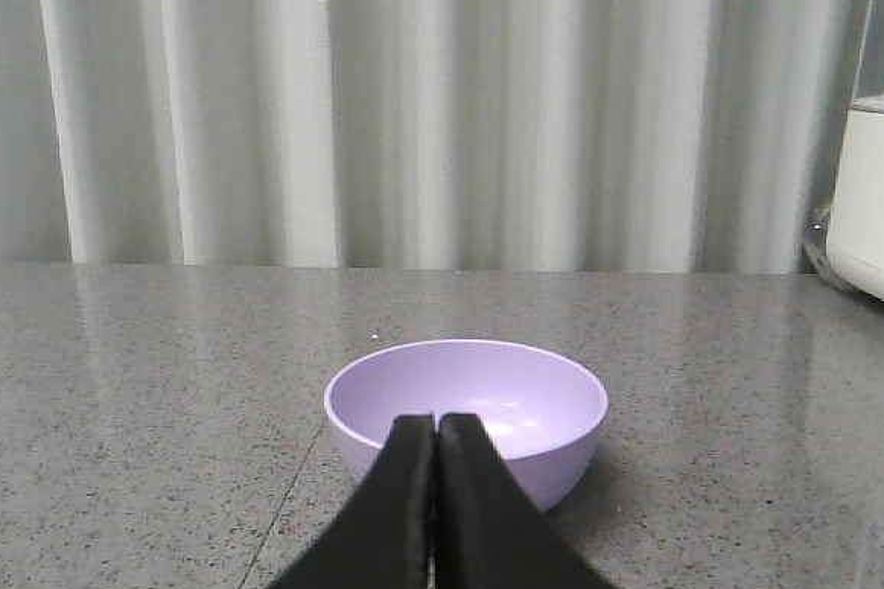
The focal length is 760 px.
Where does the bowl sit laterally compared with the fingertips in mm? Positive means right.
54

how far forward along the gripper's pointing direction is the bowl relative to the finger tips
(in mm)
244

